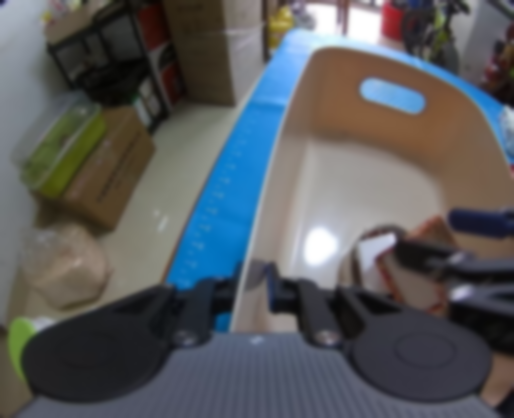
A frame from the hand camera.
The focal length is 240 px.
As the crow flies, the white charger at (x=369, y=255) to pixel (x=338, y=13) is 2.21m.
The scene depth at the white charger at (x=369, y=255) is 0.17m.
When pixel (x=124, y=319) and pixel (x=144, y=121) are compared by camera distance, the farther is pixel (x=144, y=121).
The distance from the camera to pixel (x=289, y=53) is 0.39m.
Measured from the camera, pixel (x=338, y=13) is 1.46m away.
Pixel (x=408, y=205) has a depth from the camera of 0.23m.
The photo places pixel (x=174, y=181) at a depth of 0.80m.
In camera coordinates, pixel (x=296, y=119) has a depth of 0.17m.
